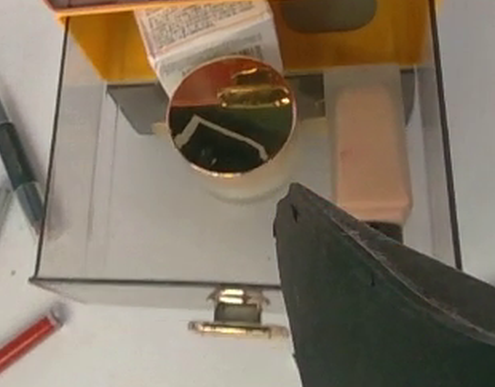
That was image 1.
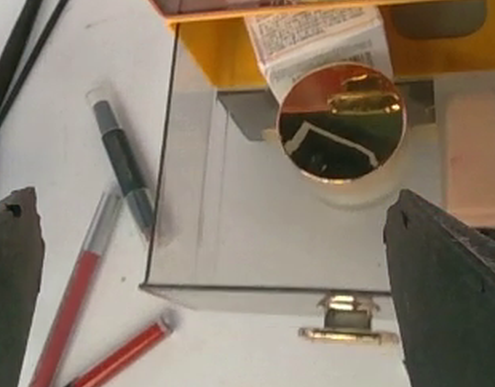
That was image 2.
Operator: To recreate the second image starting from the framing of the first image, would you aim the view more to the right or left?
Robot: Left.
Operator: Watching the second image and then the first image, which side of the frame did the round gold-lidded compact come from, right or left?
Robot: Right.
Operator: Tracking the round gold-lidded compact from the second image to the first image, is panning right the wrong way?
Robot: Yes.
